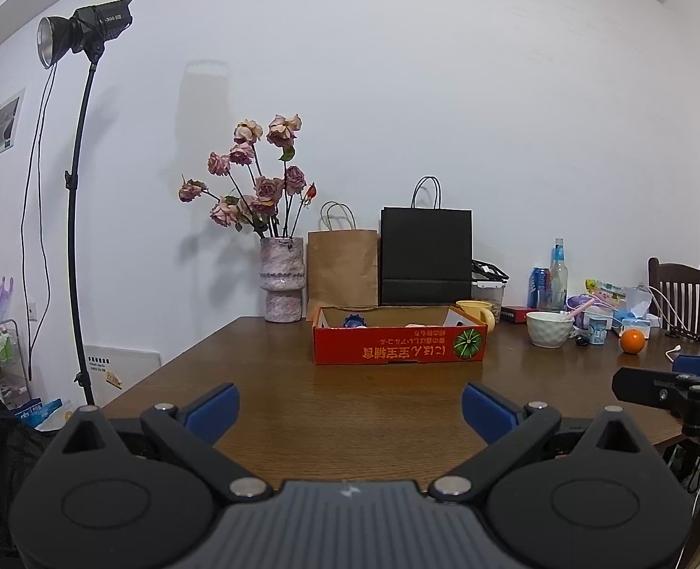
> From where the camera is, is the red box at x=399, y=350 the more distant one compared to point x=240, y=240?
No
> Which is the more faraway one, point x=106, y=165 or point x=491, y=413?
point x=106, y=165
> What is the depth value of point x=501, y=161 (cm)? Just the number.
100.8
